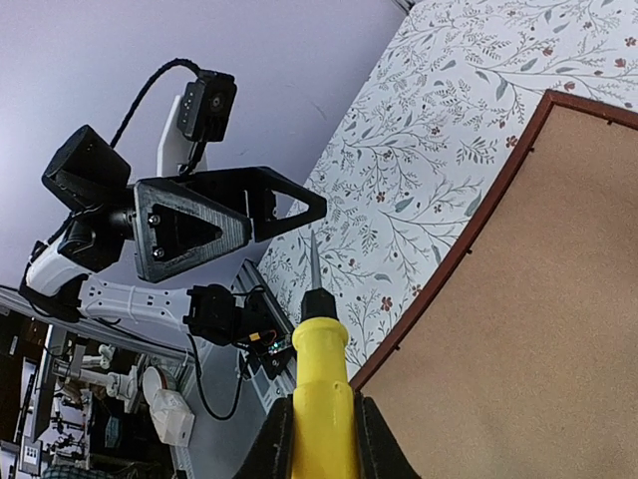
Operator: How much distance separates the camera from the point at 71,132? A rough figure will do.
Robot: 20 in
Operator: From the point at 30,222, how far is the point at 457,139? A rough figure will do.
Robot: 31 in
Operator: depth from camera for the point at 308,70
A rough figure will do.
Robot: 26 in
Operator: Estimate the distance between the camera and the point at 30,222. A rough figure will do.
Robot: 20 in
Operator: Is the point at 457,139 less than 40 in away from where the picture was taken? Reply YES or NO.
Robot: YES
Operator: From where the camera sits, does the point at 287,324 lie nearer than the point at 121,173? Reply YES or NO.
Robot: NO
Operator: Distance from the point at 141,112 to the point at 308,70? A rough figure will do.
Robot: 14 in
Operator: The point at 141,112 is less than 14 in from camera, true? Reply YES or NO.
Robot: NO
